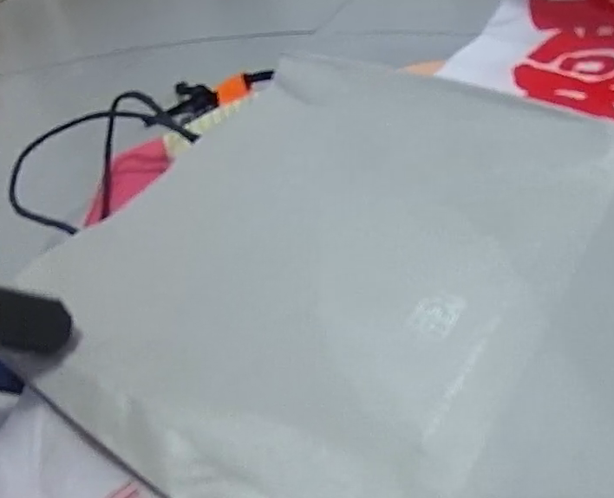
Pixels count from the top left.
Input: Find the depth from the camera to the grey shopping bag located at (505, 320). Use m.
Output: 0.165 meters
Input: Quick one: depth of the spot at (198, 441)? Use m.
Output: 0.166 meters
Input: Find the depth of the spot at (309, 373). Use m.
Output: 0.173 meters
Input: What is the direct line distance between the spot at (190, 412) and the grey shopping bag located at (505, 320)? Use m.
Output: 0.088 meters
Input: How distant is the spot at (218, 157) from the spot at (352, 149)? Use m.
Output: 0.056 meters
